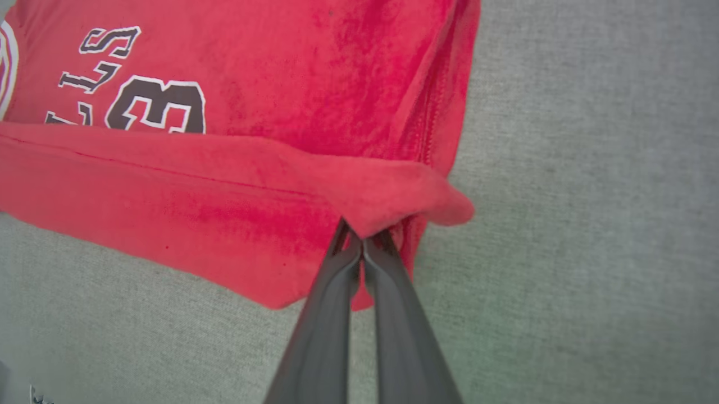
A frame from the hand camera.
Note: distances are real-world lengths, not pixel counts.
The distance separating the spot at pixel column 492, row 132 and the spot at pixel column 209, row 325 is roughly 6.7 inches.
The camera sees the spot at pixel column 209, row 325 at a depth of 5.7 inches.
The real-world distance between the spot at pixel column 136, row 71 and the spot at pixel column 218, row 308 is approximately 6.5 inches.
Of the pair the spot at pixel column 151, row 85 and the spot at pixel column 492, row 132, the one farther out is the spot at pixel column 151, row 85.
